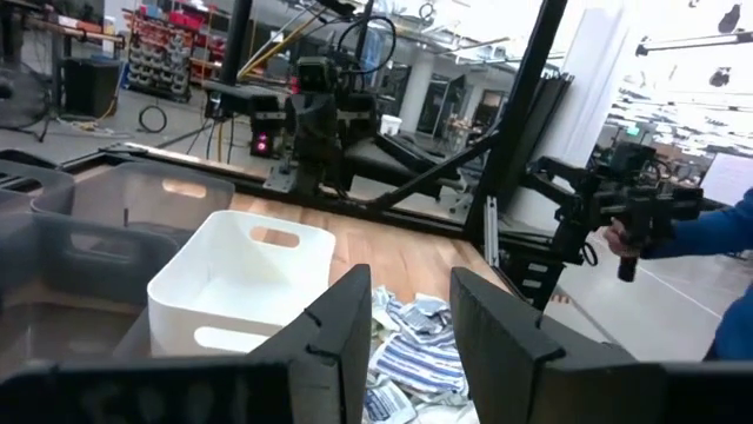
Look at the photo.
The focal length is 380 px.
**Question:** Give the lateral move that would center the gripper on the small dark bin at (x=72, y=284). (in millimeters)
**Answer:** My estimate is 305 millimetres to the left.

**Question:** What is the remaining forward travel for the fingers to reach the small dark bin at (x=72, y=284) (millimeters)?
**Answer:** About 219 millimetres, forward only.

